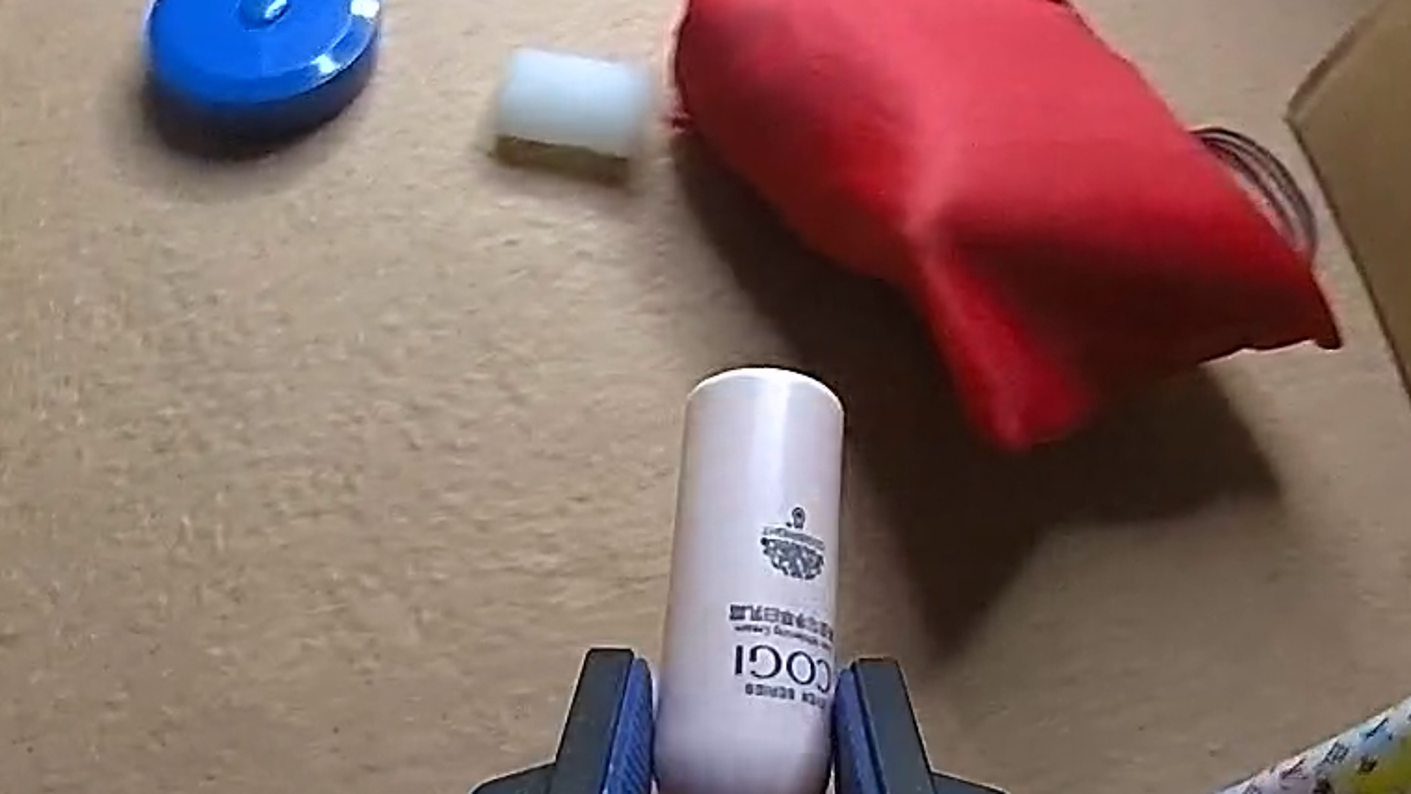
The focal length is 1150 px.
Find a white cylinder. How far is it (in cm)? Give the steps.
Location: (553, 103)
Edges: (498, 92), (649, 116)
Size in the image = sqrt((649 - 498)^2 + (116 - 92)^2) = 153 px
Real size: about 3.1 cm
Depth = focal length * real size / size in the image = 1150 * 3.1 / 153 = 23.3 cm
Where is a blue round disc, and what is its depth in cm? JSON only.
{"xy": [264, 26], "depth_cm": 20.9}
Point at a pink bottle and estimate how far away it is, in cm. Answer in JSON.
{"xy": [750, 631], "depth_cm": 12.3}
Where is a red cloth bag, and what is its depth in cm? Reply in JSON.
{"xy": [924, 110], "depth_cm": 19.0}
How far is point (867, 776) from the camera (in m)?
0.101
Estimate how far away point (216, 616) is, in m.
0.172
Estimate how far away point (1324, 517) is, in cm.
23.4
